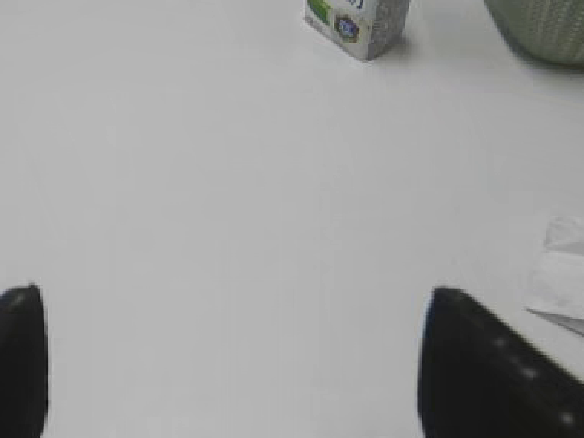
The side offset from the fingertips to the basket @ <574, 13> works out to 21.5 cm to the right.
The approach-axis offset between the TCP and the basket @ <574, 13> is 36.9 cm.
